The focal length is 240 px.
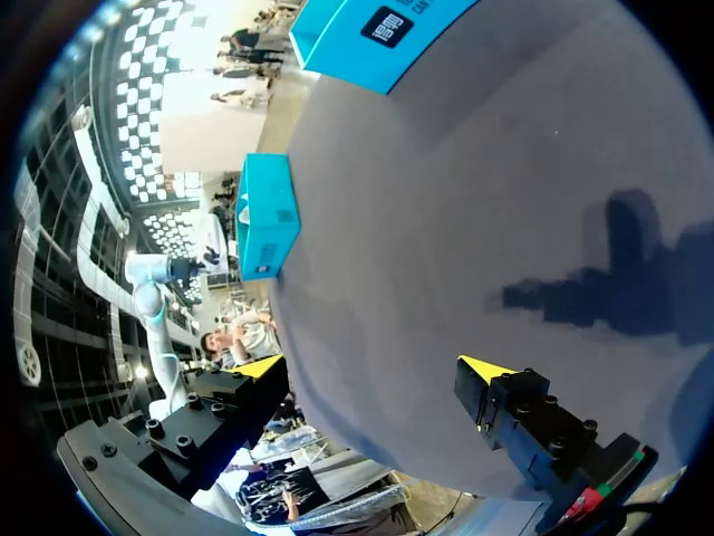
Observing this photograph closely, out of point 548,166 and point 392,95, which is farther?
point 392,95

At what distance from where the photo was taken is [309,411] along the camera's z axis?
827mm

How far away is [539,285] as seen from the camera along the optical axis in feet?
0.57

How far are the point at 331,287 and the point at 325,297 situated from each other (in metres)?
0.05

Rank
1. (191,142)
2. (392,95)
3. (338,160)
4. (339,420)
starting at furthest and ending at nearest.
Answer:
(191,142) > (339,420) > (338,160) > (392,95)

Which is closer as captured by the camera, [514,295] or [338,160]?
[514,295]

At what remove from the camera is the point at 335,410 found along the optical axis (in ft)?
1.92

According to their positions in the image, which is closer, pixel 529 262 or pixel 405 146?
pixel 529 262

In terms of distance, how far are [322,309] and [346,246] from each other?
0.19 meters

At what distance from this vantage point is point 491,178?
0.655 ft

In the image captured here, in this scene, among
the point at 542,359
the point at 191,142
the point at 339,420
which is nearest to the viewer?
the point at 542,359

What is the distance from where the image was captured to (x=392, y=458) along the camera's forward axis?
389mm

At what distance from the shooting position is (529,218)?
17.6 centimetres

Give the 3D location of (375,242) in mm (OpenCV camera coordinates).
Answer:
(4, -49, 360)

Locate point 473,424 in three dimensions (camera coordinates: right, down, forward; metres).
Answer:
(0.130, 0.194, 0.237)

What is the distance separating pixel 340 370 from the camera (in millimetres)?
516

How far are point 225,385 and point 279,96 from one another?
206.26 inches

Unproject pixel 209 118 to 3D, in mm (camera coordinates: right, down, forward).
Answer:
(-3650, -3470, 3400)

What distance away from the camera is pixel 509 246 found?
19.7cm

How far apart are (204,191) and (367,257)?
747.6cm

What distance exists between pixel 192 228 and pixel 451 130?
782.5 cm

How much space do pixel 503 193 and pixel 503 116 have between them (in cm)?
8.4

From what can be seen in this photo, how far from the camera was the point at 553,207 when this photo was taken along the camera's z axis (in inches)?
6.07
